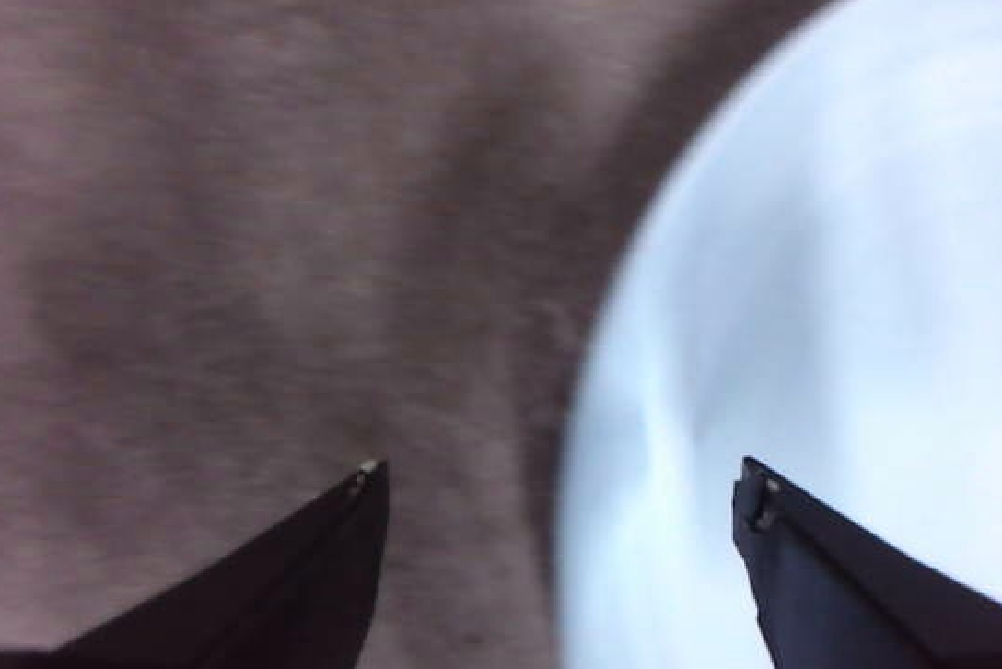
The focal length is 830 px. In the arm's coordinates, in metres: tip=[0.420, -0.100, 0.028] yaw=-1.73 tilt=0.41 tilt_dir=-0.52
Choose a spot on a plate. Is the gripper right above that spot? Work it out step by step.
Plate: pixel (881, 340)
Going straight down, the gripper lands at: (543, 465)
Offset right in the image ≈ 0.066 m
Offset up in the image ≈ 0.024 m
Image right, in the arm's axes = (cos(yaw), sin(yaw)) = (cos(-1.73), sin(-1.73)) = (-0.159, -0.987)
Image up, in the arm's axes = (-sin(yaw), cos(yaw)) = (0.987, -0.159)
Move = offset right × image right + offset up × image up = 0.066 × (-0.159, -0.987) + 0.024 × (0.987, -0.159) = (0.013, -0.069) m
Target = tip + move = (0.420, -0.100) + (0.013, -0.069) = (0.433, -0.169) m
Distance to move = √(0.013² + (-0.069)²) = 0.070 m
Lined up (within 0.02 m)? 0.070 ≥ 0.02, so no
